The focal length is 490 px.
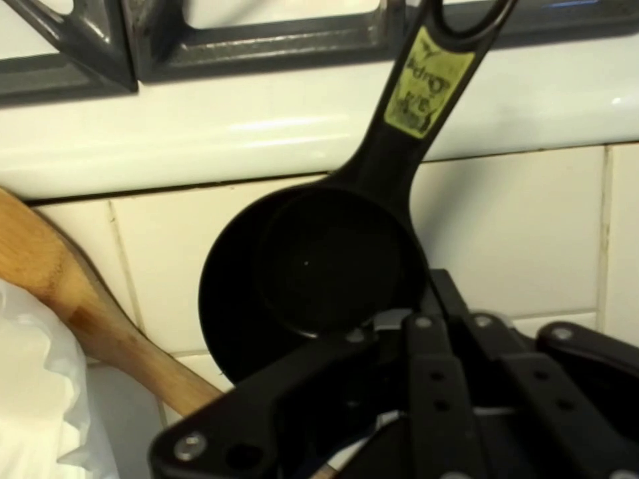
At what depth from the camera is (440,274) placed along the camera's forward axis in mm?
161

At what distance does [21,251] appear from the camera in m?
0.23

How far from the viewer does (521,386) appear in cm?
9.3

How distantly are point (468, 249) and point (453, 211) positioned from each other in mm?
20

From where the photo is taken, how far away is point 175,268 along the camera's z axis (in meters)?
0.24

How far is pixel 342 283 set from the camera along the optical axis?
0.18 meters

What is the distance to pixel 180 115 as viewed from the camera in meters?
0.22

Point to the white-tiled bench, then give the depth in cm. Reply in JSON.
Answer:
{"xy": [510, 227], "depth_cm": 22.4}

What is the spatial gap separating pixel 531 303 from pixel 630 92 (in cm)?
10.4

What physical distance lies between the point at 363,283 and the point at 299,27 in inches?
4.56

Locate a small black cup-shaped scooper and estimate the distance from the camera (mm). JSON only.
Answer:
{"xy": [324, 259], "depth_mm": 175}

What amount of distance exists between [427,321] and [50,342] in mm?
131

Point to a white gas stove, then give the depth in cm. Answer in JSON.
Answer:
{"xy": [244, 142], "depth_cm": 22.1}

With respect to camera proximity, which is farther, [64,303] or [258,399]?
[64,303]

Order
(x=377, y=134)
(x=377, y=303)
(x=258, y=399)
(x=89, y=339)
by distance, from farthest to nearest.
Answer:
(x=89, y=339) → (x=377, y=303) → (x=377, y=134) → (x=258, y=399)

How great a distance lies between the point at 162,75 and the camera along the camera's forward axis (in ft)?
0.71

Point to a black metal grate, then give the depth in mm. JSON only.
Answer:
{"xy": [291, 48], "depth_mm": 212}

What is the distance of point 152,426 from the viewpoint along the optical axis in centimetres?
25.7

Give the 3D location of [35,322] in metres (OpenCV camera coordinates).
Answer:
(-0.098, 0.029, 0.173)

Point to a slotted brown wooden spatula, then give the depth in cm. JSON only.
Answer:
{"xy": [65, 287], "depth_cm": 22.8}

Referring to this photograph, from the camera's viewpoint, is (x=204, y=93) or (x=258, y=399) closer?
(x=258, y=399)

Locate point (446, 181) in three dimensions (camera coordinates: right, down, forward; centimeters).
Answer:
(5.8, -2.7, 22.0)
